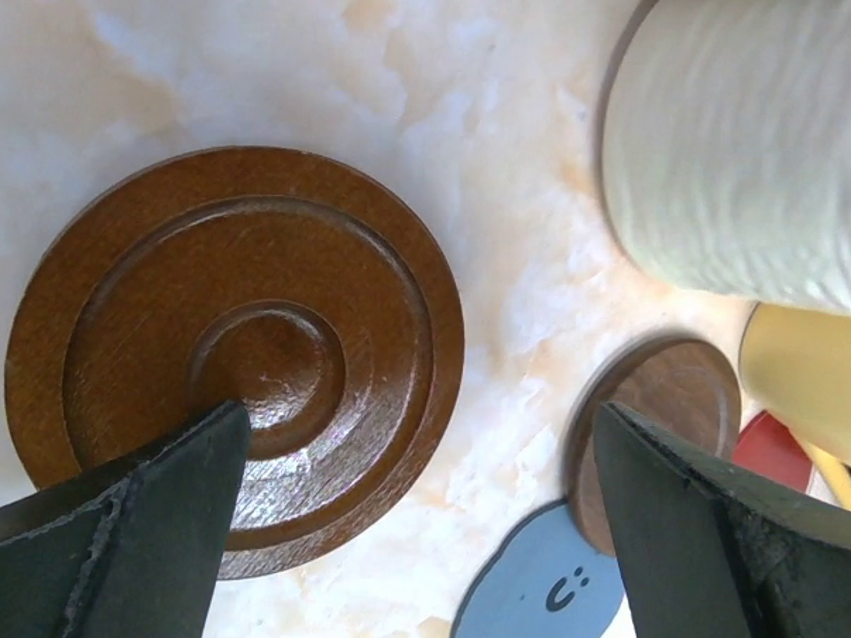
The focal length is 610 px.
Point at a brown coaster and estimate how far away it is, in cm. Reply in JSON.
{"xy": [242, 283], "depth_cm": 14.0}
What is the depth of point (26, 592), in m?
0.067
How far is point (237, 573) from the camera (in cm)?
16.1
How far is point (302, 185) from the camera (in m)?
0.140
